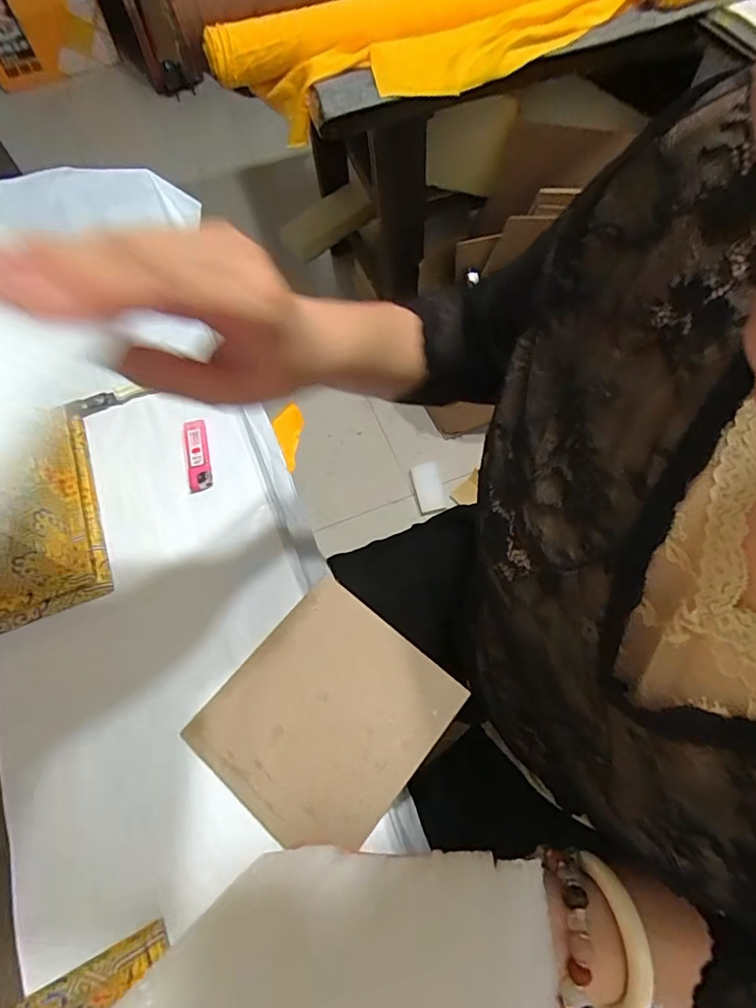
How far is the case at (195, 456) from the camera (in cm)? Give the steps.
Edges: (191, 421), (201, 492)
Physical span: about 6.9 cm
Apparent span = sqrt((201 - 191)^2 + (492 - 421)^2) = 72 px
Focal length: about 520 px
Distance from the camera = focal length * physical span / apparent span = 520 * 6.9 / 72 = 49.8 cm
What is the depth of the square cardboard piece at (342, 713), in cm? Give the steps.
Edges: (401, 635), (251, 815)
Physical span: about 18.2 cm
Apparent span = sqrt((401 - 251)^2 + (815 - 635)^2) = 234 px
Distance from the camera = focal length * physical span / apparent span = 520 * 18.2 / 234 = 40.4 cm
